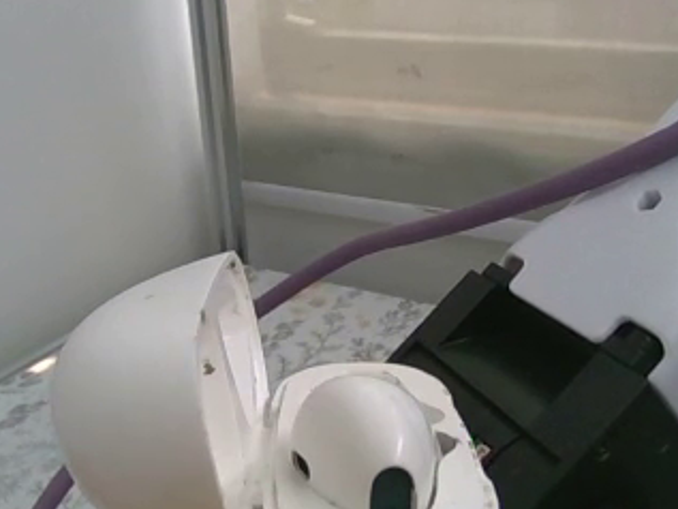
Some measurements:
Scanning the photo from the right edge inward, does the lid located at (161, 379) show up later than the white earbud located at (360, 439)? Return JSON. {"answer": "yes"}
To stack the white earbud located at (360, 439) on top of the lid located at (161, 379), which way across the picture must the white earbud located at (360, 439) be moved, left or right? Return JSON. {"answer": "left"}
